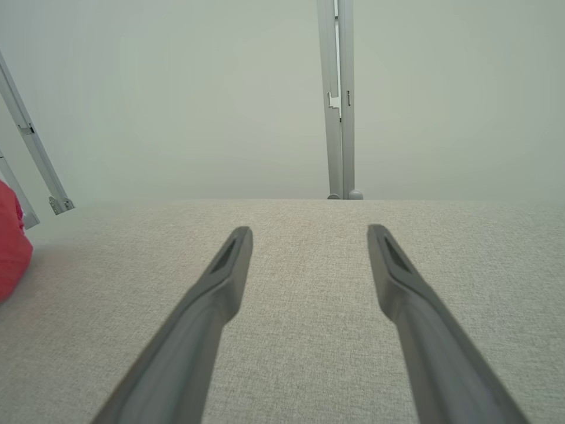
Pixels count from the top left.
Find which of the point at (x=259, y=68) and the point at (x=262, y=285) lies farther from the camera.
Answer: The point at (x=259, y=68)
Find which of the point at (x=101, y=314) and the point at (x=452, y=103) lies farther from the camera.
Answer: The point at (x=452, y=103)
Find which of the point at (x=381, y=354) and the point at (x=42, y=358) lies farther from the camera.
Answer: The point at (x=42, y=358)
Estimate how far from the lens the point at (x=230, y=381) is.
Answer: Roughly 221 mm
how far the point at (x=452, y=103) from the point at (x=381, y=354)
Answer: Roughly 634 mm
